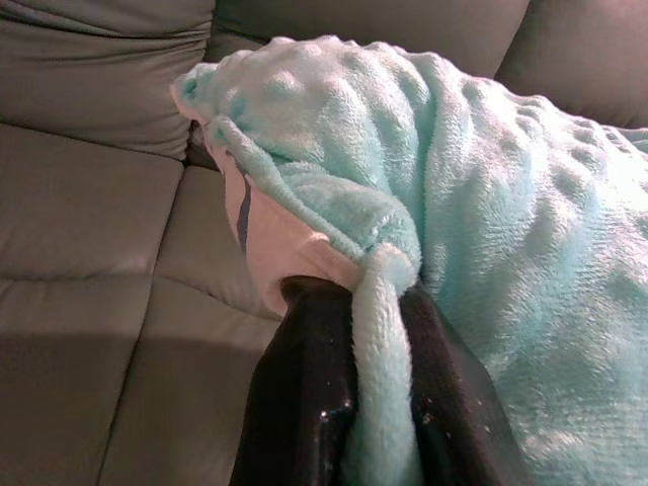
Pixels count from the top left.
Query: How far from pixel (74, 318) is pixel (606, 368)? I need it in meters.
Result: 0.540 meters
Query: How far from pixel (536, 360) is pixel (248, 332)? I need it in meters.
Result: 0.518 meters
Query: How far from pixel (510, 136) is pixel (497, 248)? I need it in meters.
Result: 0.039 meters
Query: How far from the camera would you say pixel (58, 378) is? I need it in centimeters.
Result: 43.0 centimeters
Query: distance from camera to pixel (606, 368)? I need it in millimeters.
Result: 86 millimeters
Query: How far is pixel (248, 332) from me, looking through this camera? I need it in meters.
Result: 0.573 meters
